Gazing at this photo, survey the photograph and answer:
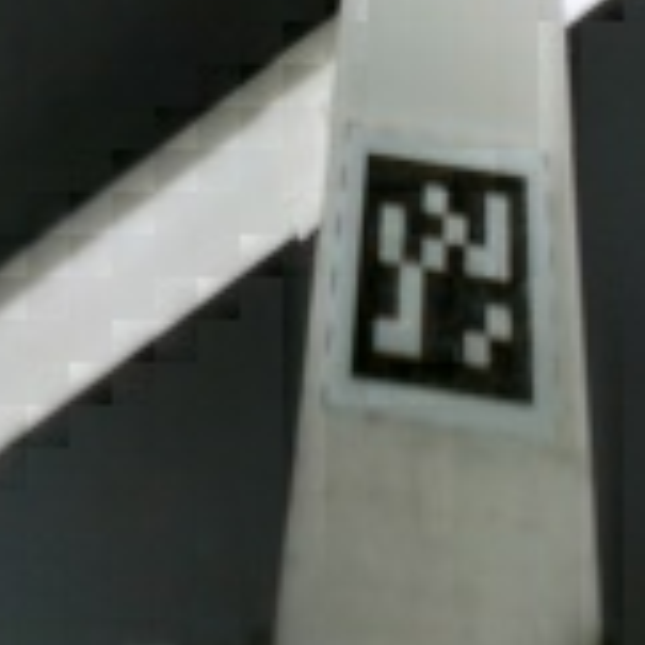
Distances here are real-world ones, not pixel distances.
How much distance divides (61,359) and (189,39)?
0.061m

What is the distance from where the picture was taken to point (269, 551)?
11.11 inches

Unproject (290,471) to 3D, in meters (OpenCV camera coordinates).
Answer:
(-0.010, 0.027, 0.274)

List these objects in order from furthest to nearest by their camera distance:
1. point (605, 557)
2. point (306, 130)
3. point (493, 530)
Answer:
1. point (605, 557)
2. point (306, 130)
3. point (493, 530)

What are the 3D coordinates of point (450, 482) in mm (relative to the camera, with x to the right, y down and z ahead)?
(12, 9, 80)

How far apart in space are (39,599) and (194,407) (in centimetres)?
6.9

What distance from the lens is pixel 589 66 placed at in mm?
236

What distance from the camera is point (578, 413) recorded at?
82mm

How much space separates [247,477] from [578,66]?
0.413ft

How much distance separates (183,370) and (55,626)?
0.239 ft

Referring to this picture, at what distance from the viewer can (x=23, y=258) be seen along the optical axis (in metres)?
0.253

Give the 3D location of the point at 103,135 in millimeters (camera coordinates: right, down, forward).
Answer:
(-63, -31, 249)

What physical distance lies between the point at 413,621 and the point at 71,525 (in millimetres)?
227

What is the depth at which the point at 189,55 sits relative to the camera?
242 millimetres

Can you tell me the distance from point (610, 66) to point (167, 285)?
0.129 metres

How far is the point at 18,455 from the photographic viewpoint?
279 mm

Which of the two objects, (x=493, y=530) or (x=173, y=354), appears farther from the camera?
(x=173, y=354)

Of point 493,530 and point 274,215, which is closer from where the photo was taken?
point 493,530

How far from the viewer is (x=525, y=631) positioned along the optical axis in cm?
7.6

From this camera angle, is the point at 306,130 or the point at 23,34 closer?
the point at 306,130

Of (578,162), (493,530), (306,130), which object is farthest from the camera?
(578,162)

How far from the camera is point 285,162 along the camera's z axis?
216 mm

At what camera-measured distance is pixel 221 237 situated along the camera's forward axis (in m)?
0.222
